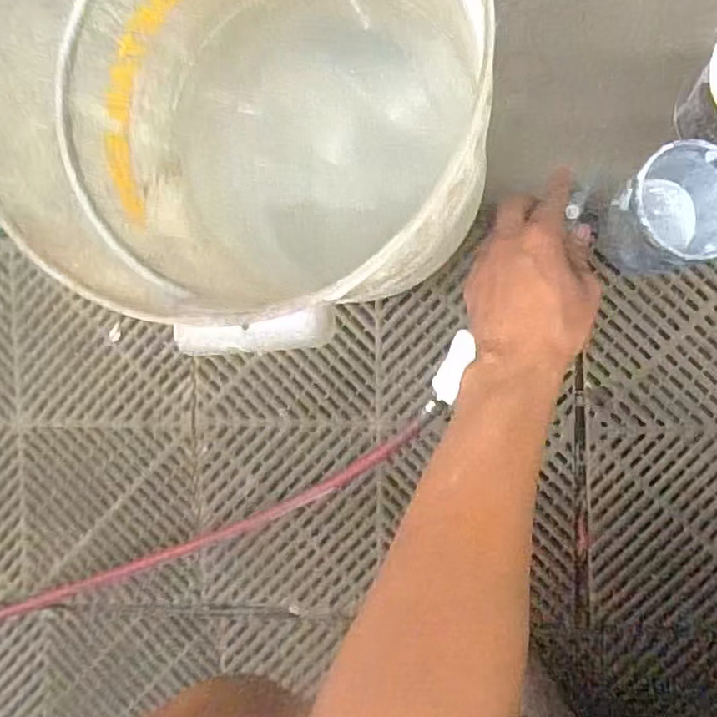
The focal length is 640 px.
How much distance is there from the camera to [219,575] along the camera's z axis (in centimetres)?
73.8

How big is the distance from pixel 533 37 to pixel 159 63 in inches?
13.63

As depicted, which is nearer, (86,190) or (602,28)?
(86,190)

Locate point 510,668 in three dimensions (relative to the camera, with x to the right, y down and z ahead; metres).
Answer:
(0.073, 0.144, 0.302)

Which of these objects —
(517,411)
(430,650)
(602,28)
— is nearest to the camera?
(430,650)

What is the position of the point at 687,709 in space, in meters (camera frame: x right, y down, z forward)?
(0.321, 0.339, 0.603)

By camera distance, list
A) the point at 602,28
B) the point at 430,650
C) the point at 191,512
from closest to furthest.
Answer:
the point at 430,650
the point at 602,28
the point at 191,512

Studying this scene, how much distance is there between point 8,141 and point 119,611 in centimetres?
52.9

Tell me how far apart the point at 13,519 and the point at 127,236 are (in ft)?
1.49

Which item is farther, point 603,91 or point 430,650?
point 603,91

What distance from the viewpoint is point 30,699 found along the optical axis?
0.81 m

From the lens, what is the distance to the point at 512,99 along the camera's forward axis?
596 mm

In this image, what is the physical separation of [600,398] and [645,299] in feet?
0.35

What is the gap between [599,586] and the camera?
2.065ft

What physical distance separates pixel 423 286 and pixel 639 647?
420 millimetres

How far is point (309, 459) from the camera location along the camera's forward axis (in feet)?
2.28

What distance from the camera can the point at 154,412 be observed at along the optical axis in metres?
0.73

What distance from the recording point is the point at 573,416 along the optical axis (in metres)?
0.61

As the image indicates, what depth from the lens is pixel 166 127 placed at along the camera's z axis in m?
0.56

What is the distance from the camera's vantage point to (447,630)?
29.6 centimetres

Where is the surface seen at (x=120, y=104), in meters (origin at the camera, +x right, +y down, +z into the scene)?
(-0.179, -0.198, 0.513)

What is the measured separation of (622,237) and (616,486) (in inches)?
11.23

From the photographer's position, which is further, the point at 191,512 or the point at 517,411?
the point at 191,512
